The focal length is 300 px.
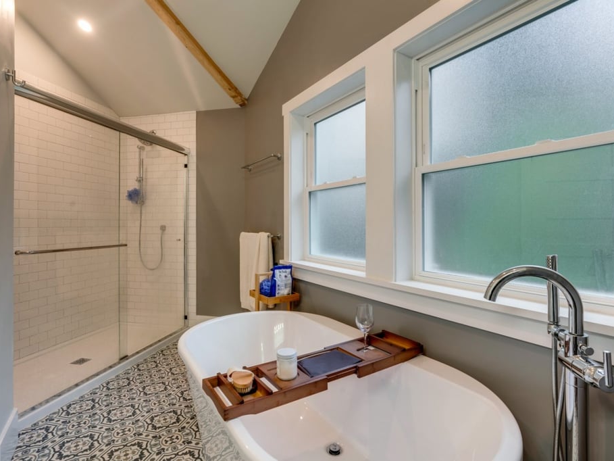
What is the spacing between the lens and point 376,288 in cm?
162

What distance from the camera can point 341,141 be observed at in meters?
2.19

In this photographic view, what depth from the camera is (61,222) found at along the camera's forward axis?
9.49 ft

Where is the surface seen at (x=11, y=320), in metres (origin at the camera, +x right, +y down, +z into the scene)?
(-1.65, 0.50, 1.71)

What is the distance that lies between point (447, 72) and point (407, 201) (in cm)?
64

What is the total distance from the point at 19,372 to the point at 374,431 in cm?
276

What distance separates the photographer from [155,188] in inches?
135

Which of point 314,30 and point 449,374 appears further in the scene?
point 314,30

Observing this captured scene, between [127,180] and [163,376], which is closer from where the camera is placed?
[163,376]

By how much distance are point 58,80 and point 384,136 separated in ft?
11.2

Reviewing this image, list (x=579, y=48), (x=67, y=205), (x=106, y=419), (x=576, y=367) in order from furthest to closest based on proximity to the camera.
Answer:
(x=67, y=205) → (x=106, y=419) → (x=579, y=48) → (x=576, y=367)

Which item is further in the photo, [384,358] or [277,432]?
[277,432]

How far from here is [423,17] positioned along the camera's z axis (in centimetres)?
135

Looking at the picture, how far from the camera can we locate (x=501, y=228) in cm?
123

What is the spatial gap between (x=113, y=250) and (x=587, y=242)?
3716mm

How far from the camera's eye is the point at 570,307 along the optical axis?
0.81 meters

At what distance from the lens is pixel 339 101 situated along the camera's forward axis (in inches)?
84.6

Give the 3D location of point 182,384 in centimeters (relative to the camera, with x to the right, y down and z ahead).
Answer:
(-97, 120, 237)

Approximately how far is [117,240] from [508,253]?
3.47m

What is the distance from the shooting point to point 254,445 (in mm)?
834

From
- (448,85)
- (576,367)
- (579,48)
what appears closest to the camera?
(576,367)

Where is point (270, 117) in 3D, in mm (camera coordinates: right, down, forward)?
(-337, -1052, 2827)

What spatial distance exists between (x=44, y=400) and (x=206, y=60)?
2.96 meters
